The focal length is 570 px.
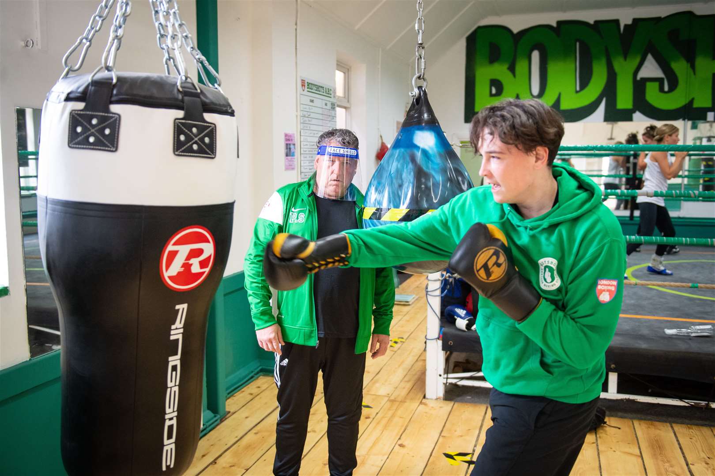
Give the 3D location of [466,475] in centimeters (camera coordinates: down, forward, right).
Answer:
(105, 253, 48)

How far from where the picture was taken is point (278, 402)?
2.14m

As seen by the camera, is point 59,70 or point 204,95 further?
point 59,70

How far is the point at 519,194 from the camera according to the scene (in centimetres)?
133

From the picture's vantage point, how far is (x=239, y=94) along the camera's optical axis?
347 cm

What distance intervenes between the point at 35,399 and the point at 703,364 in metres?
3.07

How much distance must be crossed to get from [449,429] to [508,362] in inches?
69.7

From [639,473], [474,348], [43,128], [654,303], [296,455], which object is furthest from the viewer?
[654,303]

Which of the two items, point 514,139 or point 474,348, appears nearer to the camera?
point 514,139

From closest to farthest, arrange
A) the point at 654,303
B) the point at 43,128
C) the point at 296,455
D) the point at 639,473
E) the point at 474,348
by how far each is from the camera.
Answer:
1. the point at 43,128
2. the point at 296,455
3. the point at 639,473
4. the point at 474,348
5. the point at 654,303

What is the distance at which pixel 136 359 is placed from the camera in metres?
1.19

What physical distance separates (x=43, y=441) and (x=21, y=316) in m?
0.48

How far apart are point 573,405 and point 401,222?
640mm

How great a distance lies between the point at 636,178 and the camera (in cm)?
699

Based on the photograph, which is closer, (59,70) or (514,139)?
(514,139)

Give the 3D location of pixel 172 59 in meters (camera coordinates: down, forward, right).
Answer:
(-0.40, 1.30, -0.42)

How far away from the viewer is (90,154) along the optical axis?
3.59 ft

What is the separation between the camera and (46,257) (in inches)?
46.9

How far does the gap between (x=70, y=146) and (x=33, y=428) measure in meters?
1.45

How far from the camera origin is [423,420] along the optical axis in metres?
3.12

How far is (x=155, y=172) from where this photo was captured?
44.1 inches

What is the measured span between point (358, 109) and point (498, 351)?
4.51 m

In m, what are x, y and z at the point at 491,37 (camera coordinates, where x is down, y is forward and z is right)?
(-2.88, 8.24, 1.93)
